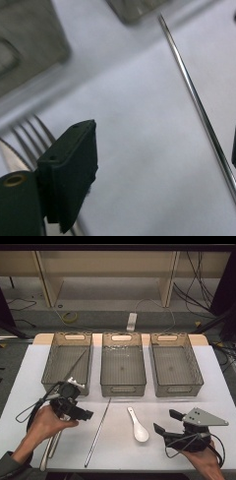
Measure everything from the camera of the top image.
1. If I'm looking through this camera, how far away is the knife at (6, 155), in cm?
Maybe 16.6 cm.
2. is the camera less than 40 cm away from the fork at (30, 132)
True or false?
True.
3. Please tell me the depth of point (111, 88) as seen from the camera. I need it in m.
Roughly 0.174 m.
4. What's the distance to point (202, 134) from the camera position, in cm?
Approximately 16.7 cm.
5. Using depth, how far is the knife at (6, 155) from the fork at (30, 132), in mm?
About 23 mm, straight-line.
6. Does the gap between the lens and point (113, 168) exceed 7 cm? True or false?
True.
